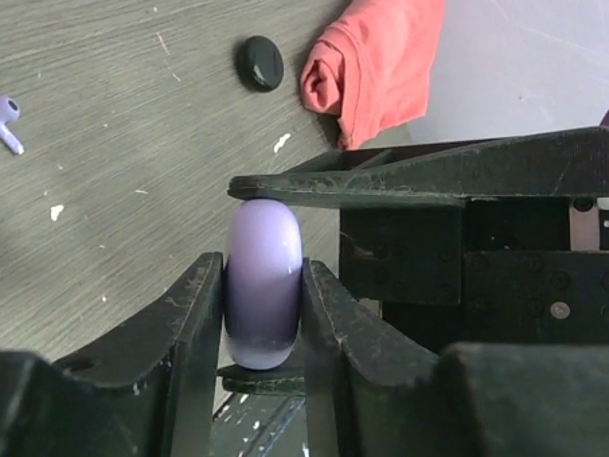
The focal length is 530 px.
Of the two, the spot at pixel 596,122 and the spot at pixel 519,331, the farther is the spot at pixel 596,122.
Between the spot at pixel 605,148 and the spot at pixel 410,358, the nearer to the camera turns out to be the spot at pixel 410,358.
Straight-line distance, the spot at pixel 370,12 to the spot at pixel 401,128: 7.3 in.
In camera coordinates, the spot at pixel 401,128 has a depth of 27.8 in.
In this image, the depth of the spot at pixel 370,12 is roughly 21.9 in.
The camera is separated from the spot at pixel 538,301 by 7.3 in.
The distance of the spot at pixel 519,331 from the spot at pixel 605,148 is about 2.6 in.
